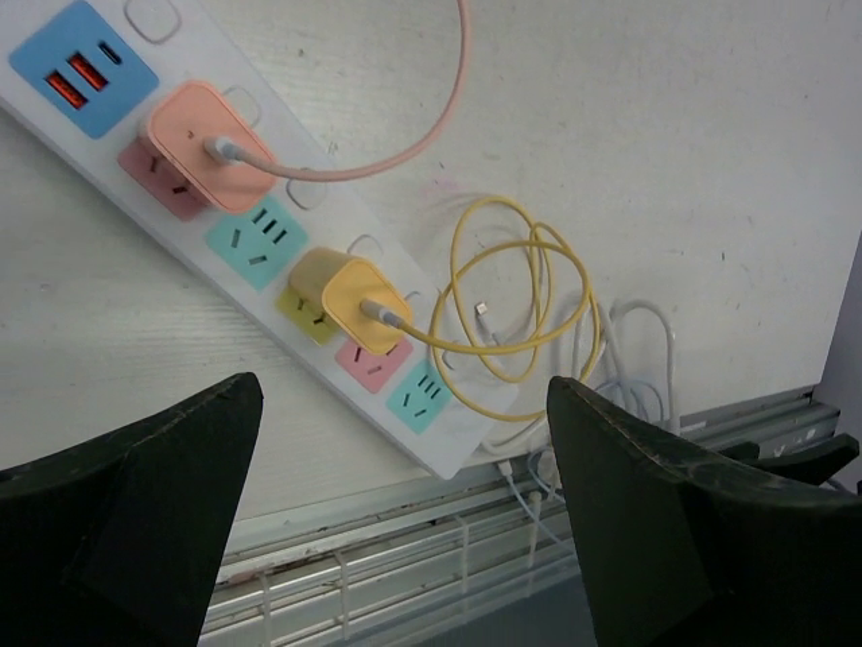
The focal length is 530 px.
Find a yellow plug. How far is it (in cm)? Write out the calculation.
Pixel: (333, 279)
Edge pixels: (332, 321), (376, 268)
Size in the image = sqrt((376 - 332)^2 + (321 - 268)^2) = 69 px
Physical size: about 2.8 cm
Depth = focal length * physical size / size in the image = 530 * 2.8 / 69 = 21.5 cm
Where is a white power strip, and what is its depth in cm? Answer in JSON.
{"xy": [88, 68], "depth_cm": 18.8}
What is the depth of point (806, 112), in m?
0.48
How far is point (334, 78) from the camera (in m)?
0.26
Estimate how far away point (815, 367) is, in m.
0.63
